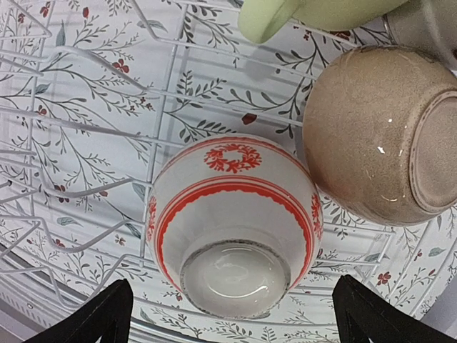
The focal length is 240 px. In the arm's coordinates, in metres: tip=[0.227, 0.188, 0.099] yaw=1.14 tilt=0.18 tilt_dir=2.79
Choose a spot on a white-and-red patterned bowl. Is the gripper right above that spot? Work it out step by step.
White-and-red patterned bowl: pixel (233, 235)
Spot straight below the gripper: (232, 292)
Gap right in the picture ≈ 0.001 m
Gap up in the picture ≈ 0.027 m
Picture right, in the arm's axes = (cos(yaw), sin(yaw)) = (cos(1.14), sin(1.14)) = (0.418, 0.909)
Picture up, in the arm's axes = (-sin(yaw), cos(yaw)) = (-0.909, 0.418)
Move = gap right × picture right + gap up × picture up = 0.001 × (0.418, 0.909) + 0.027 × (-0.909, 0.418) = (-0.024, 0.012) m
New position = tip + move = (0.227, 0.188) + (-0.024, 0.012) = (0.203, 0.200) m
Length of the move = √((-0.024)² + 0.012²) = 0.027 m
Lined up (within 0.02 m)? 0.027 ≥ 0.02, so no
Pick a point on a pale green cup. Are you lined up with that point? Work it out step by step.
Pale green cup: pixel (262, 17)
Spot straight below the gripper: (232, 292)
Gap right in the picture ≈ 0.013 m
Gap up in the picture ≈ 0.108 m
Picture right, in the arm's axes = (cos(yaw), sin(yaw)) = (cos(1.14), sin(1.14)) = (0.418, 0.909)
Picture up, in the arm's axes = (-sin(yaw), cos(yaw)) = (-0.909, 0.418)
Move = gap right × picture right + gap up × picture up = 0.013 × (0.418, 0.909) + 0.108 × (-0.909, 0.418) = (-0.093, 0.057) m
New position = tip + move = (0.227, 0.188) + (-0.093, 0.057) = (0.134, 0.245) m
Length of the move = √((-0.093)² + 0.057²) = 0.109 m
Lined up (within 0.02 m)? 0.109 ≥ 0.02, so no
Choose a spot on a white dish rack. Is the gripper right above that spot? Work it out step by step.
White dish rack: pixel (33, 286)
Spot straight below the gripper: (232, 292)
Gap right in the picture ≈ -0.260 m
Gap up in the picture ≈ -0.123 m (as if seen from straight overhead; perspective puts the point's pixel above the landing spot)
Picture right, in the arm's axes = (cos(yaw), sin(yaw)) = (cos(1.14), sin(1.14)) = (0.418, 0.909)
Picture up, in the arm's axes = (-sin(yaw), cos(yaw)) = (-0.909, 0.418)
Move = gap right × picture right + gap up × picture up = -0.260 × (0.418, 0.909) + (-0.123) × (-0.909, 0.418) = (0.003, -0.288) m
New position = tip + move = (0.227, 0.188) + (0.003, -0.288) = (0.230, -0.100) m
Length of the move = √(0.003² + (-0.288)²) = 0.288 m
Lined up (within 0.02 m)? 0.288 ≥ 0.02, so no
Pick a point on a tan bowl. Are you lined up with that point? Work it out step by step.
Tan bowl: pixel (380, 128)
Spot straight below the gripper: (232, 292)
Gap right in the picture ≈ 0.063 m
Gap up in the picture ≈ 0.067 m
Picture right, in the arm's axes = (cos(yaw), sin(yaw)) = (cos(1.14), sin(1.14)) = (0.418, 0.909)
Picture up, in the arm's axes = (-sin(yaw), cos(yaw)) = (-0.909, 0.418)
Move = gap right × picture right + gap up × picture up = 0.063 × (0.418, 0.909) + 0.067 × (-0.909, 0.418) = (-0.035, 0.085) m
New position = tip + move = (0.227, 0.188) + (-0.035, 0.085) = (0.192, 0.273) m
Length of the move = √((-0.035)² + 0.085²) = 0.092 m
Lined up (within 0.02 m)? 0.092 ≥ 0.02, so no
